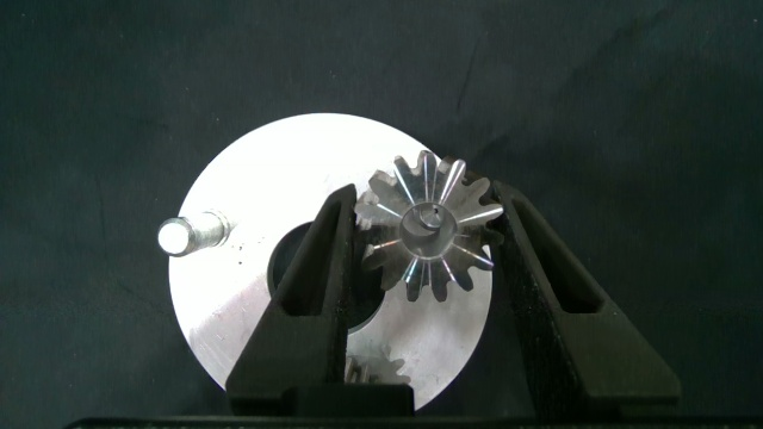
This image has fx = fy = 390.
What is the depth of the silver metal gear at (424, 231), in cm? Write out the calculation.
Actual size ≈ 4.0 cm
Edges: (412, 301), (437, 162)
Size in the image = √((437 - 412)² + (301 - 162)²) = 141 px
Distance from the camera = focal length × actual size / size in the image = 390 × 4.0 / 141 = 11.1 cm
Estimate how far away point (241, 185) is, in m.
0.156
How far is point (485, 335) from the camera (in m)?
0.167
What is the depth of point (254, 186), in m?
0.157
